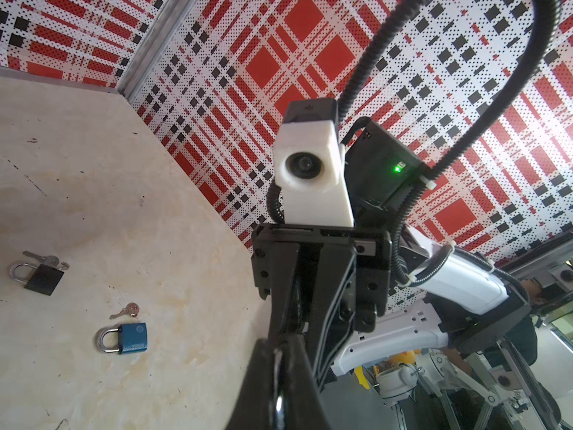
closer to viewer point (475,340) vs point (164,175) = Point (475,340)
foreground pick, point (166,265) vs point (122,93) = Point (166,265)
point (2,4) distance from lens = 0.408 m
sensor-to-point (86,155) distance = 0.474 m
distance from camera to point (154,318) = 0.403 m
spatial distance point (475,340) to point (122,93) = 0.962 m
